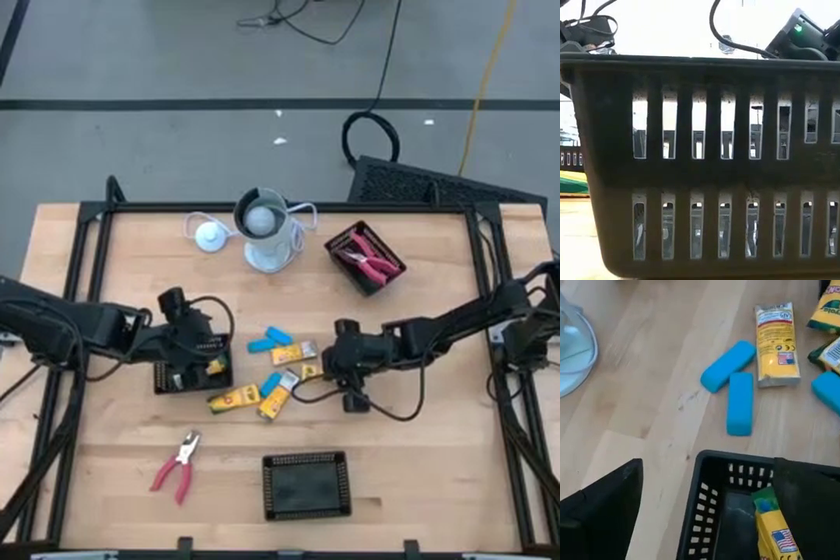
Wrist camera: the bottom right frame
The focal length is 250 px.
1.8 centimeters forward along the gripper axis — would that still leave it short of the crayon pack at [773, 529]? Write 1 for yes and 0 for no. 1
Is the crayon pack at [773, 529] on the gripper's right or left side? Right
